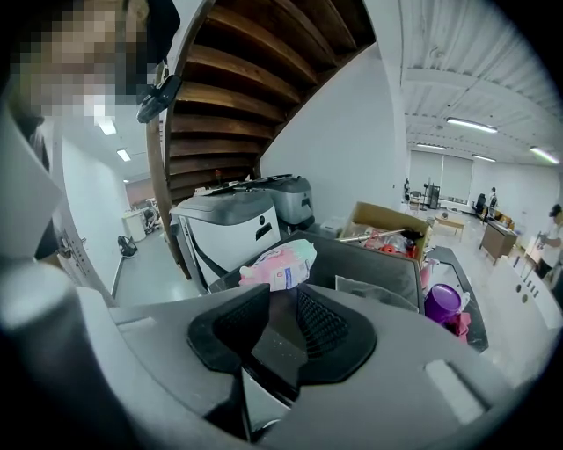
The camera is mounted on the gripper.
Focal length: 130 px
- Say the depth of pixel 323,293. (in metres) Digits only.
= 0.087
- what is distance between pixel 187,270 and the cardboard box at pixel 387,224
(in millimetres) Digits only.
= 2157
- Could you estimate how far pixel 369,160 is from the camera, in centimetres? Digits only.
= 105.8
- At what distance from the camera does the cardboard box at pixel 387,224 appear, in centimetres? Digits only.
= 80.5
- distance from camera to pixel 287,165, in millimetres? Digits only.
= 1615
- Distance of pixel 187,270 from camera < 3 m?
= Yes
